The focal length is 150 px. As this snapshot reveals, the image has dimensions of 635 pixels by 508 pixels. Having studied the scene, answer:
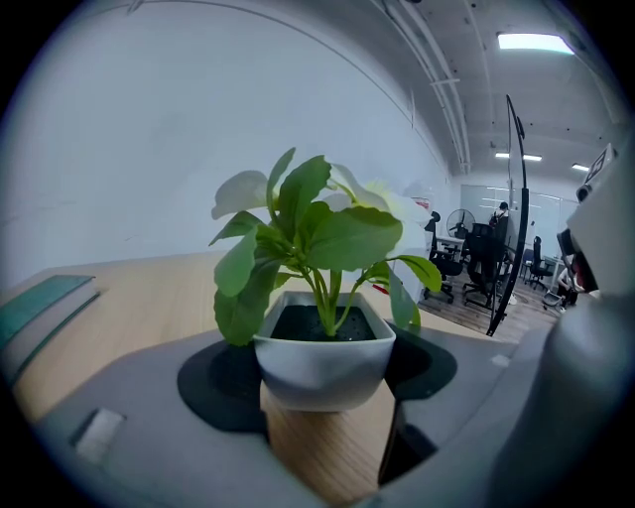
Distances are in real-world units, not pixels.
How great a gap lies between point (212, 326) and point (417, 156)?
2209 millimetres

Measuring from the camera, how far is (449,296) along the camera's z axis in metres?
1.508

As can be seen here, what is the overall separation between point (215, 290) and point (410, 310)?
0.278 m

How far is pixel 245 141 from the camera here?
0.467m

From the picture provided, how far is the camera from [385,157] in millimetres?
1030

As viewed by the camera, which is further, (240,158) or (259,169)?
(259,169)

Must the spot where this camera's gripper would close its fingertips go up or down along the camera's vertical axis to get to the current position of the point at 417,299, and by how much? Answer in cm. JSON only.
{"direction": "down", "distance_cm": 47.6}

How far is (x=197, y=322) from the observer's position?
14.3 cm

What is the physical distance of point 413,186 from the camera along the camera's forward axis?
4.162 ft

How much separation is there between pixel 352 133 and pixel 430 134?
6.839 feet

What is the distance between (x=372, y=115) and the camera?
85.6 centimetres

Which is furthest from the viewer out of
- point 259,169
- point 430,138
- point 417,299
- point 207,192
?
point 430,138

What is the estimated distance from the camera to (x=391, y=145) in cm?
106.1

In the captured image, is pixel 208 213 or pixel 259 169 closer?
pixel 208 213

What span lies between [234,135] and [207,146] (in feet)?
0.357

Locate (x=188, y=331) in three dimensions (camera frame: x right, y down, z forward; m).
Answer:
(-0.149, 0.091, 0.125)

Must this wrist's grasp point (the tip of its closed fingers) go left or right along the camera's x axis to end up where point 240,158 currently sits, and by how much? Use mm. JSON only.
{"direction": "left", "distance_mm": 305}

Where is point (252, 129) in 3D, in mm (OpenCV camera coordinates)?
(-264, -485, 467)

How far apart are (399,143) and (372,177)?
653 millimetres

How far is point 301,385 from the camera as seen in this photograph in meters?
0.064

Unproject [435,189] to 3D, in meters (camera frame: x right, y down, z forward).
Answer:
(1.943, -1.055, 2.047)

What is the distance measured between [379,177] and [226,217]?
41.30 inches

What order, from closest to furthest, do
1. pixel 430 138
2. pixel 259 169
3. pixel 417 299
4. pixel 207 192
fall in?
pixel 207 192
pixel 259 169
pixel 417 299
pixel 430 138

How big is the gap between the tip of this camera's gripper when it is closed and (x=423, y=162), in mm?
2359

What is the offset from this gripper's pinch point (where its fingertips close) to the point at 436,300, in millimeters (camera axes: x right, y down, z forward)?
(1449, 554, 1440)

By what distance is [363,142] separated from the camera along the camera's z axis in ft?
2.792
